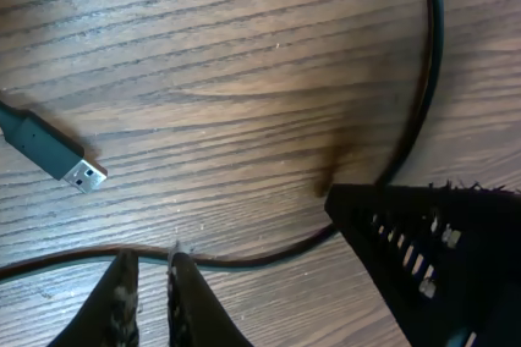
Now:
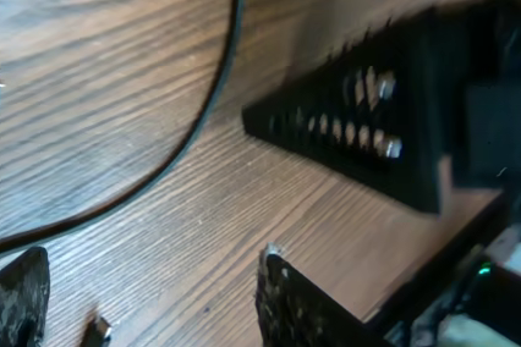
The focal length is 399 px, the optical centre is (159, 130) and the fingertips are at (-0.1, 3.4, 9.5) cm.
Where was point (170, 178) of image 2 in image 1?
[228, 270]
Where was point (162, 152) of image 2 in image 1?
[228, 242]
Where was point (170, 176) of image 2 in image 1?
[229, 268]
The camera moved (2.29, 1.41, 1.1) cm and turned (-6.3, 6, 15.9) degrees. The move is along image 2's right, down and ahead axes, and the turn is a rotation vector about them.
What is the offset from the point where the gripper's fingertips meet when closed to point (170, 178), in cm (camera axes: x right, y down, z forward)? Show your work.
In image 1: (228, 270)
Lens distortion: small
With the camera's turn undone = (228, 270) rotated by (6.3, -6, -15.9) degrees = (213, 204)
Disparity in x = 213 − 170 = 43 px
Pixels from centre = 213 − 159 = 54 px
Depth = (focal length × move right − pixels from centre × move ahead) / disparity = (399 × 2.29 − 54 × 1.1) / 43 = (913.71 − 59.4) / 43 = 854.31 / 43 = 19.9 cm
Right of the camera = (x − centre x) × depth / focal length = (170 − 159) × 19.9 / 399 = 0.5 cm
Down from the camera = (y − centre y) × depth / focal length = (178 − 130) × 19.9 / 399 = 2.4 cm
From the fingertips = (right, down, depth) − fingertips = (0.5, 2.4, 19.9) − (-0.1, 3.4, 9.5) = (0.6, -1.0, 10.4) cm
Would closing now pinch that exact spot? no
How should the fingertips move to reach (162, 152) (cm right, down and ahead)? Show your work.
In image 1: (228, 242)
Lens distortion: small
With the camera's turn undone = (228, 242) rotated by (6.3, -6, -15.9) degrees = (206, 179)
Disparity in x = 206 − 162 = 44 px
Pixels from centre = 206 − 159 = 47 px
Depth = (focal length × move right − pixels from centre × move ahead) / disparity = (399 × 2.29 − 47 × 1.1) / 44 = (913.71 − 51.7) / 44 = 862.01 / 44 = 19.6 cm
Right of the camera = (x − centre x) × depth / focal length = (162 − 159) × 19.6 / 399 = 0.1 cm
Down from the camera = (y − centre y) × depth / focal length = (152 − 130) × 19.6 / 399 = 1.1 cm
From the fingertips = (right, down, depth) − fingertips = (0.1, 1.1, 19.6) − (-0.1, 3.4, 9.5) = (0.2, -2.3, 10.1) cm
Would closing now pinch that exact spot? no
